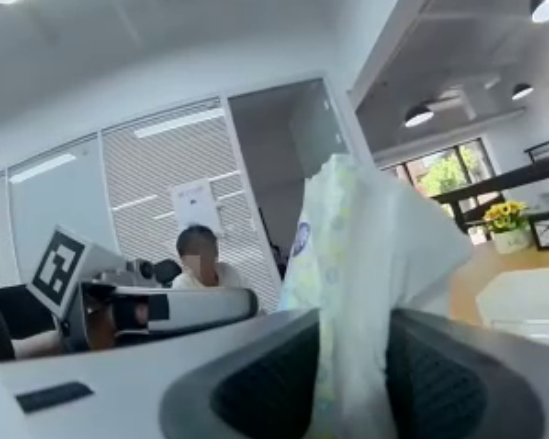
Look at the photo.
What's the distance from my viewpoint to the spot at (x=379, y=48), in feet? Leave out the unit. 4.9
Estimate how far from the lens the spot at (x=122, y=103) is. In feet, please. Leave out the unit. 6.7
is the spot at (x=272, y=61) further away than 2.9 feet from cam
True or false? True.
